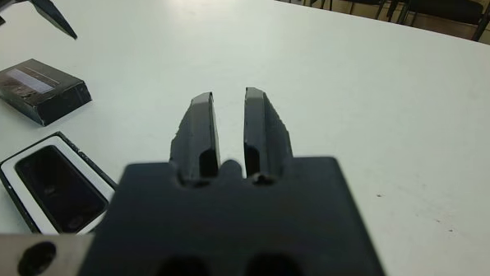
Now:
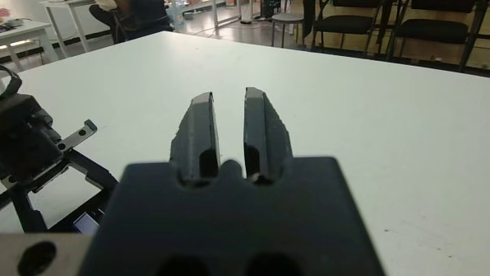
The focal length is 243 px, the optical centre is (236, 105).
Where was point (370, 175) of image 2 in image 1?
[367, 138]
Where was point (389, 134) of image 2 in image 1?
[393, 98]
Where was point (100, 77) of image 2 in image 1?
[83, 17]
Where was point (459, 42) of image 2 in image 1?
[472, 23]
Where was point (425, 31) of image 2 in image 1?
[438, 8]
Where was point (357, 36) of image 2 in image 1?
[367, 7]
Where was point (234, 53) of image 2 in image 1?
[233, 4]
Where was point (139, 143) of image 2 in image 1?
[114, 86]
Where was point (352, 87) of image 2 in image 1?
[358, 48]
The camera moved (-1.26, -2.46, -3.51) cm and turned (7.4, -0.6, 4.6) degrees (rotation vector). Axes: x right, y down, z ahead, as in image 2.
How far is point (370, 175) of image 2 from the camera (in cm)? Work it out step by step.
In image 1: (367, 138)
Lens distortion: small
Without the rotation = (367, 138) rotated by (-7.4, 0.6, -4.6) degrees = (377, 160)
Disparity in y = 160 - 175 = -15 px
Pixels from centre = 160 - 105 = 55 px
Depth = (focal length · move down - pixels from centre · move ahead) / disparity = (243 · (-2.46) - 55 · (-3.51)) / (-15) = (-597.78 - (-193.05)) / (-15) = -404.73 / (-15) = 27.0 cm
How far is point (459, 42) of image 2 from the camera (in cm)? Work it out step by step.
In image 1: (472, 23)
Lens distortion: too large to triangulate
Depth ≈ 155.6 cm
